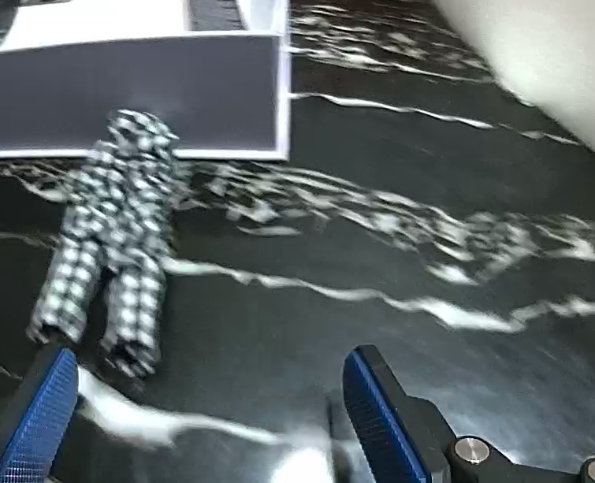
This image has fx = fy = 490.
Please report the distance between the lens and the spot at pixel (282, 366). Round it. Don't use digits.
fifteen centimetres
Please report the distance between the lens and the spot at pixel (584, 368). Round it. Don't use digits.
fifteen centimetres
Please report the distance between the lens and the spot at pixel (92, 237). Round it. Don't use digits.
fifteen centimetres
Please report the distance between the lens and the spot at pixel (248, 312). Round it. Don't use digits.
sixteen centimetres
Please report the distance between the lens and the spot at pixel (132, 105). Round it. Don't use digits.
seventeen centimetres
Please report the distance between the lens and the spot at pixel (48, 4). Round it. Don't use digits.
twenty-seven centimetres
